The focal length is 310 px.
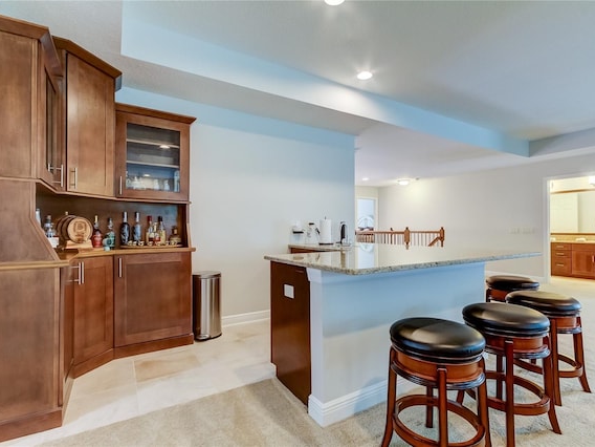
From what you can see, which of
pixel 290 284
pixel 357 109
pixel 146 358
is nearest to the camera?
pixel 290 284

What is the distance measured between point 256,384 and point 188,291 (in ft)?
3.97

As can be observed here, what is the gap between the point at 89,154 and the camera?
2.57 meters

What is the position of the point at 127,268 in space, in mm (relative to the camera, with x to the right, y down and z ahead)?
(-1480, 389, 2819)

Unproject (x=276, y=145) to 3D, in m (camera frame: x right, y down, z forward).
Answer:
(-0.26, -0.99, 3.99)

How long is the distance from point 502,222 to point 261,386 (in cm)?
661

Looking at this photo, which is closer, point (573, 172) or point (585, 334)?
point (585, 334)

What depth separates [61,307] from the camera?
189 centimetres

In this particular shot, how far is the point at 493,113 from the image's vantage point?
4.20 metres

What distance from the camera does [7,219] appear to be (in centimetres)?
176

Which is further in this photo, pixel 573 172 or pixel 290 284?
pixel 573 172

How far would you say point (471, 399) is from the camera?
200 centimetres

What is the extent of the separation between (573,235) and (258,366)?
792 cm

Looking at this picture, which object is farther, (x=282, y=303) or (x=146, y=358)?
(x=146, y=358)

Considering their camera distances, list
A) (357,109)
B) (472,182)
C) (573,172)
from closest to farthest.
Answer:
(357,109) < (573,172) < (472,182)

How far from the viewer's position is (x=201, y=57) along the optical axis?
2.69 m

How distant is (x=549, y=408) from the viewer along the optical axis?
1.66 metres

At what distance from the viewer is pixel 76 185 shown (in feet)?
8.09

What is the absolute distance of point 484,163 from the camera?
623cm

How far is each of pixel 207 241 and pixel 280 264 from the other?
5.28ft

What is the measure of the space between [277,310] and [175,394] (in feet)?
2.86

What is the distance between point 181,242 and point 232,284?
0.82 m

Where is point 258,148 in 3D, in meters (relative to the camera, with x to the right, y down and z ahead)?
(-0.47, -0.92, 3.88)
